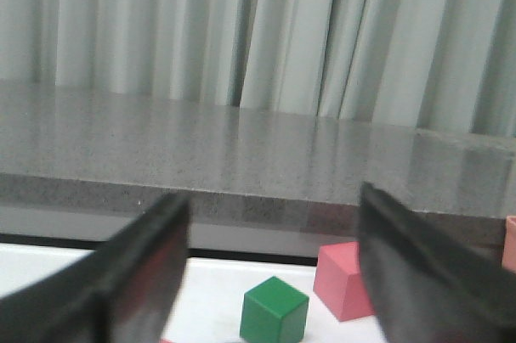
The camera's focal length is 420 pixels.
Query: pointing at the green cube: required horizontal and vertical move
Use cm. Digits only. Use signs: + is right and down.
Result: [+0.6, +23.7]
